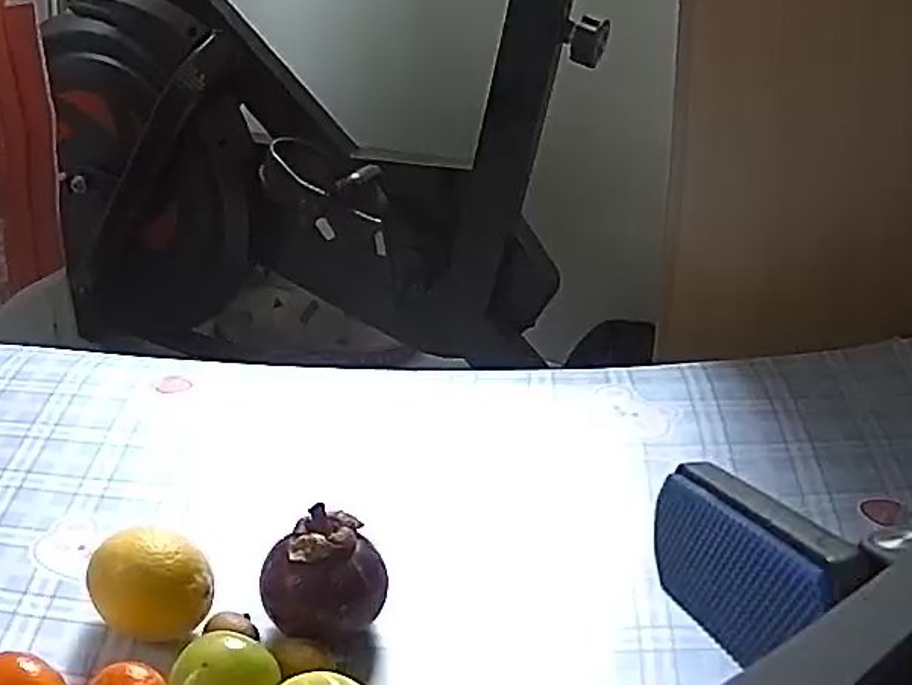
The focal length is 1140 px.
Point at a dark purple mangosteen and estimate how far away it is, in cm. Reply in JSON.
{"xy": [323, 574], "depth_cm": 48.1}
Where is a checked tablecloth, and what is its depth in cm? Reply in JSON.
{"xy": [449, 438], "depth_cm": 65.0}
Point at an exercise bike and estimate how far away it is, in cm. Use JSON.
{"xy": [298, 104], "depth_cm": 131.5}
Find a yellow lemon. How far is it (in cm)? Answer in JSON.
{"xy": [149, 582], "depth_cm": 48.9}
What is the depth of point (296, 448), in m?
0.652
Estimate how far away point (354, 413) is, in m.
0.679
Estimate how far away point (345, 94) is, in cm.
161.9
